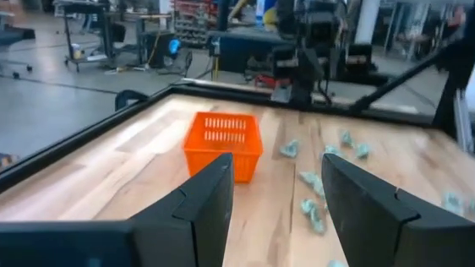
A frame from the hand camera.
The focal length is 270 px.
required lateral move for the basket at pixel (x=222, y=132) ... left
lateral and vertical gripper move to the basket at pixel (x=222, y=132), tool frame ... 65 millimeters left / 126 millimeters down
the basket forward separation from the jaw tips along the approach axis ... 330 millimeters
